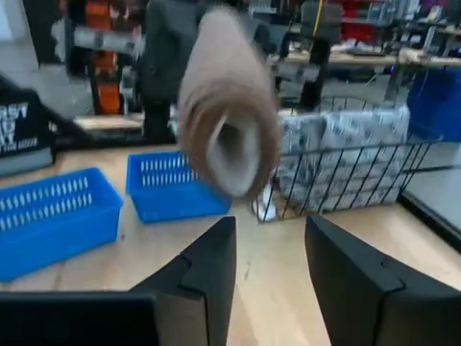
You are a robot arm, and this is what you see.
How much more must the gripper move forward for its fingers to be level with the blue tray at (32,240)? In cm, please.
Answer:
17.5
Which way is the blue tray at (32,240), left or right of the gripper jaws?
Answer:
left
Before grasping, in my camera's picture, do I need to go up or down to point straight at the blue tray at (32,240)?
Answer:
down
